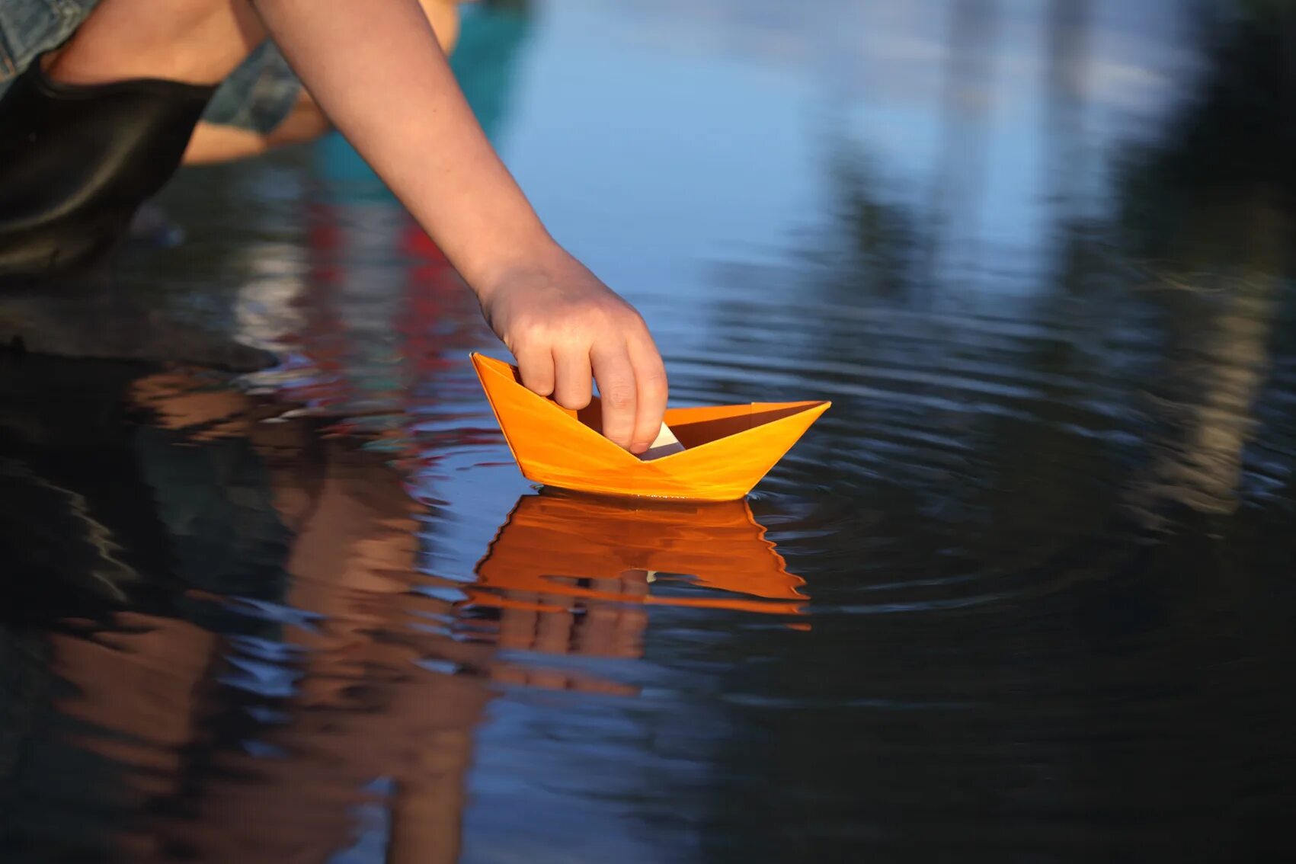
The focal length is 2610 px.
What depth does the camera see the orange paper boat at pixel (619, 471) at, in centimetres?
Approx. 120.2 cm
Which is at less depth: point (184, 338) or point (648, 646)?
Point (648, 646)
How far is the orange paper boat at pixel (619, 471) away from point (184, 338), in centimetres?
Approx. 36.8 cm
